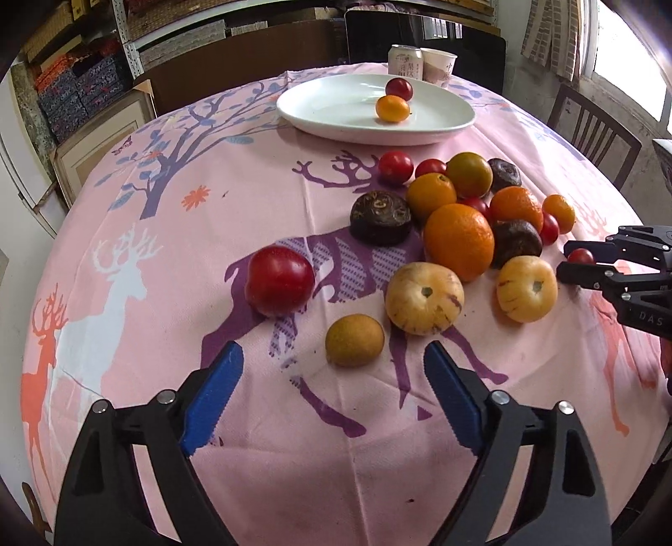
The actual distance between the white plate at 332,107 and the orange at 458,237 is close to 29.1 cm.
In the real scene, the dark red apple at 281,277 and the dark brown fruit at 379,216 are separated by 7.6 cm, point to point.
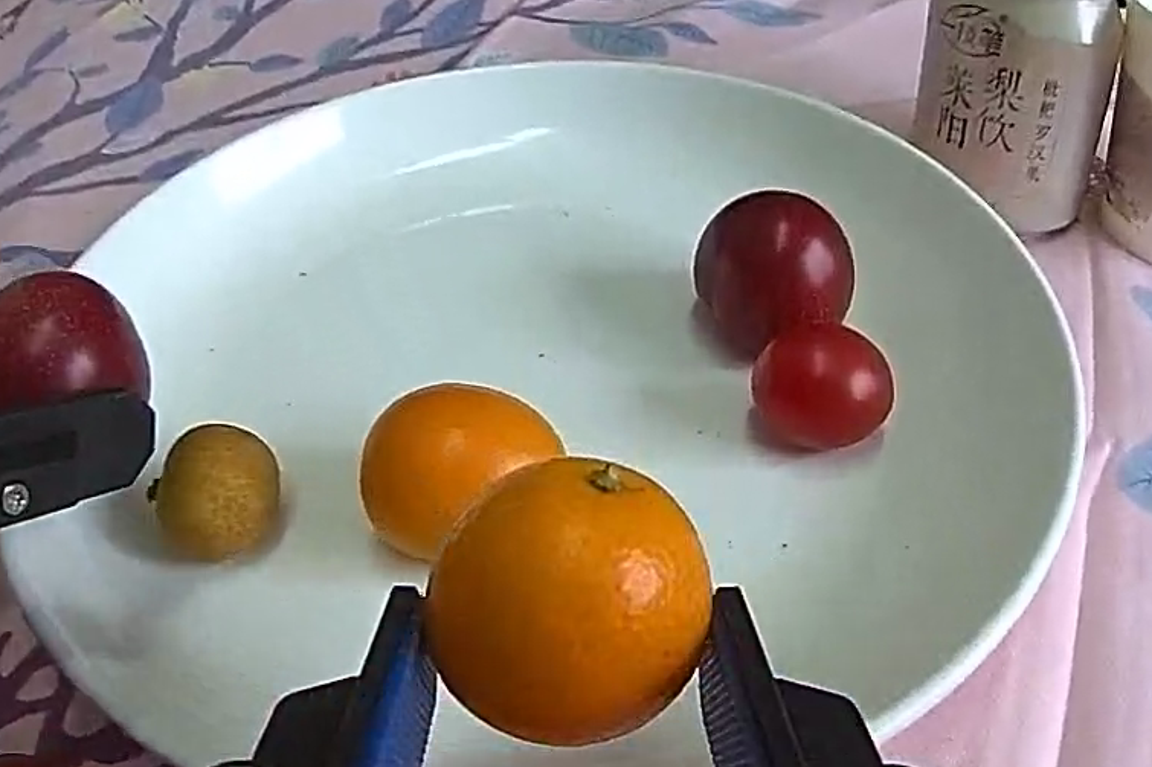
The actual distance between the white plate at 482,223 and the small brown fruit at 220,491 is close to 13.5 cm.
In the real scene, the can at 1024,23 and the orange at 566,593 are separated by 22.9 cm, point to point.
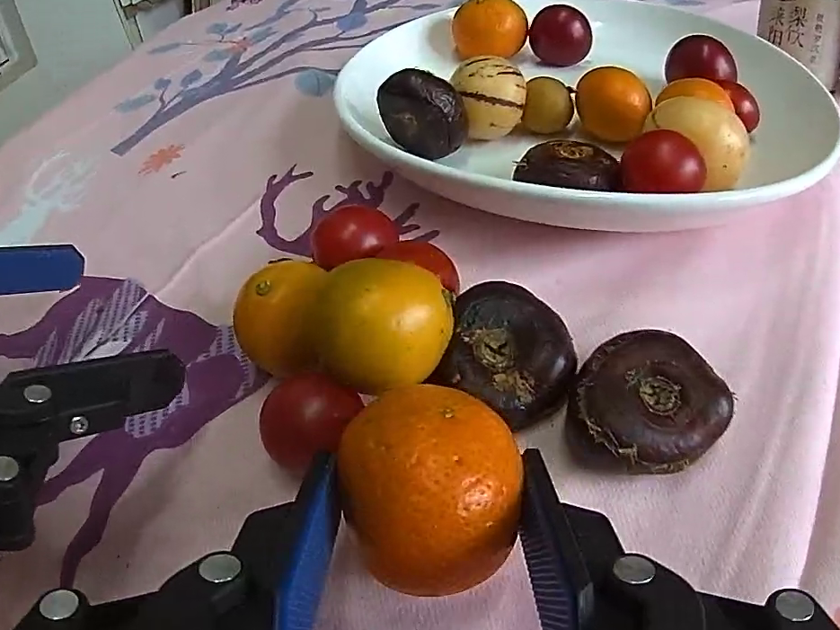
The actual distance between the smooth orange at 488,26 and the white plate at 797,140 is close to 18.2 cm.
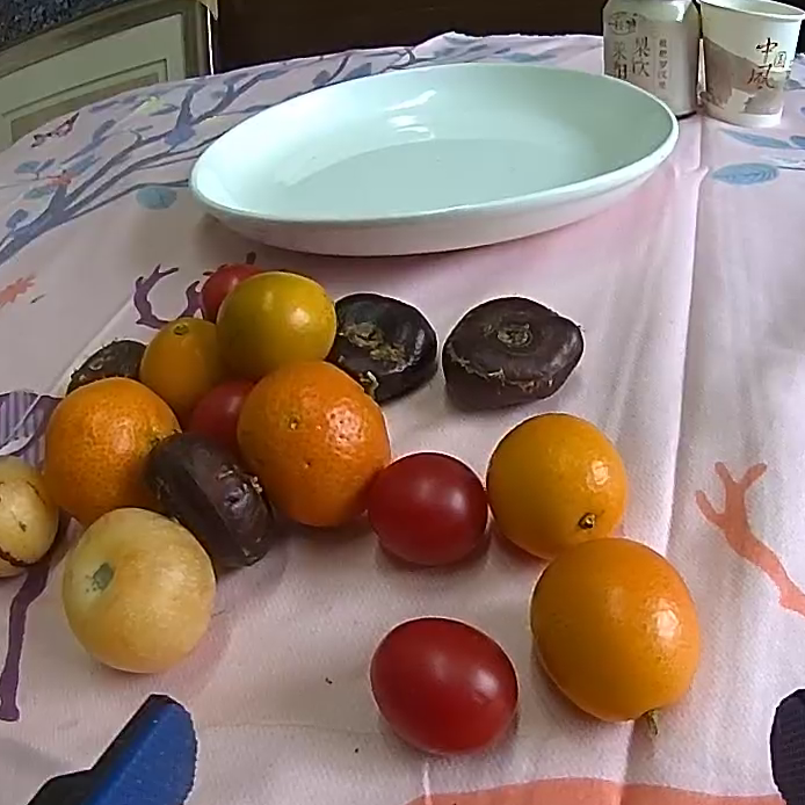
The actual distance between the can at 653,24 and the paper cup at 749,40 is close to 6.2 cm.
